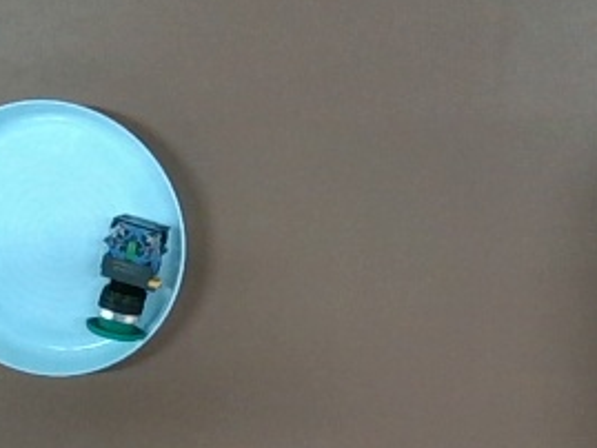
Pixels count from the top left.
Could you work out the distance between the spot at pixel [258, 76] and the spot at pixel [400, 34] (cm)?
Approximately 9.3 cm
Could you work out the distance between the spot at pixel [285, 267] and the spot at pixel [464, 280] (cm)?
Approximately 11.7 cm
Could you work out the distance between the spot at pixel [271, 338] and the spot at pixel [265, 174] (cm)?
Approximately 11.0 cm
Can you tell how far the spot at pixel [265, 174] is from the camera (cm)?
Approximately 56.0 cm
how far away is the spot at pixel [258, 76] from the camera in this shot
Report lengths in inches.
Approximately 21.7 in
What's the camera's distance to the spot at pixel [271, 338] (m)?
Approximately 0.575 m
